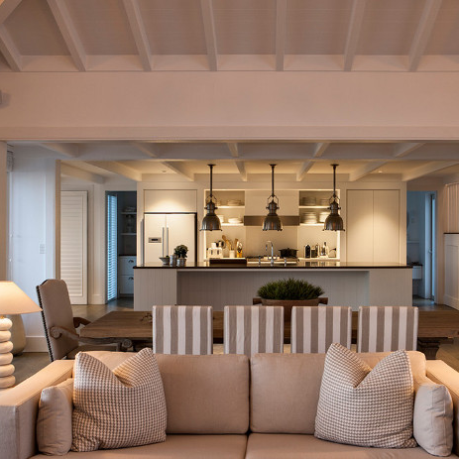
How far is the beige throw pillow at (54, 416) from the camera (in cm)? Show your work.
Edge pixels: (55, 384), (54, 455)
Actual size ≈ 32.3 cm
Size in the image = √((55 - 54)² + (455 - 384)²) = 71 px
Focal length ≈ 560 px
Distance = focal length · actual size / size in the image = 560 · 32.3 / 71 = 254.8 cm
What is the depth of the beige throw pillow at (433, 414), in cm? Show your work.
Edge pixels: (433, 382), (432, 455)
Actual size ≈ 33.4 cm
Size in the image = √((433 - 432)² + (455 - 382)²) = 73 px
Distance = focal length · actual size / size in the image = 560 · 33.4 / 73 = 256.2 cm
